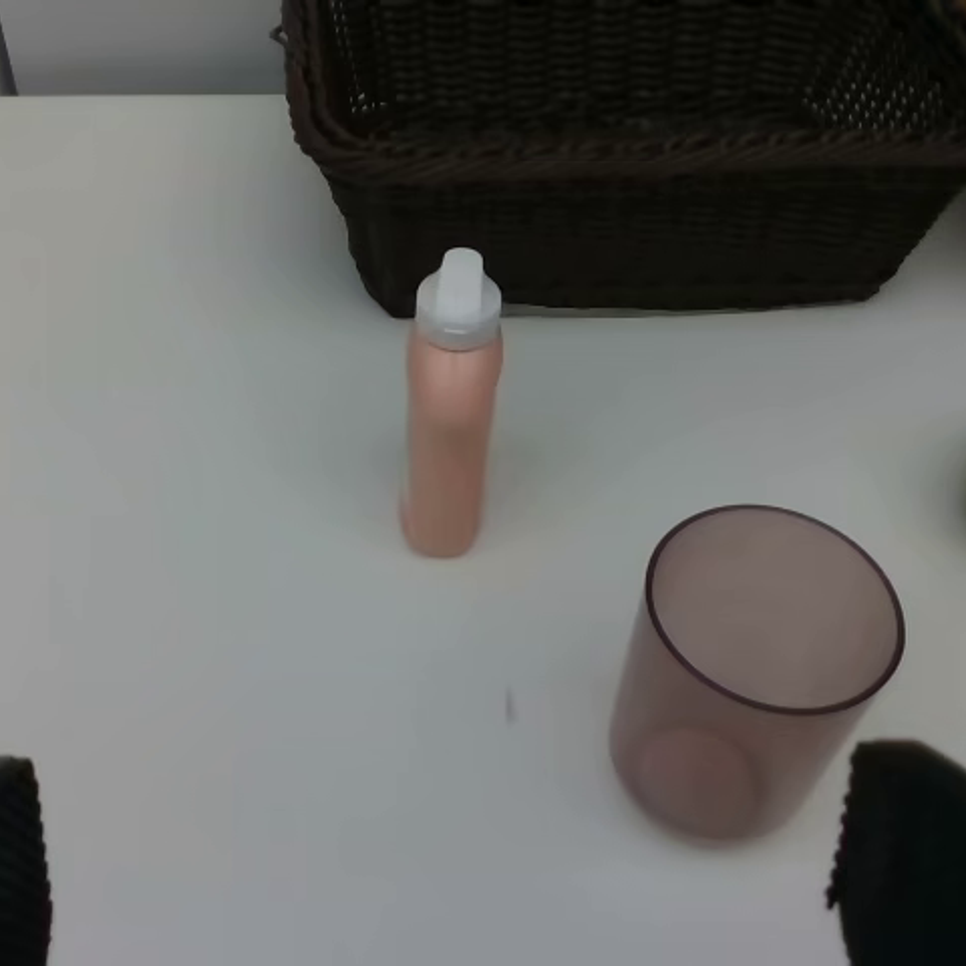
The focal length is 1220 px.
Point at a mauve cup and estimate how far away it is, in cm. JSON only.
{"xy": [769, 634], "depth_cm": 39.2}
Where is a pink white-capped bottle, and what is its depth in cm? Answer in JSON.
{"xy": [457, 343], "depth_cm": 39.7}
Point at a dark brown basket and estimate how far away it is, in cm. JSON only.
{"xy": [630, 151], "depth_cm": 47.0}
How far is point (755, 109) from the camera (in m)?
0.664
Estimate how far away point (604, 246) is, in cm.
52.1
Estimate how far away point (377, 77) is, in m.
0.637
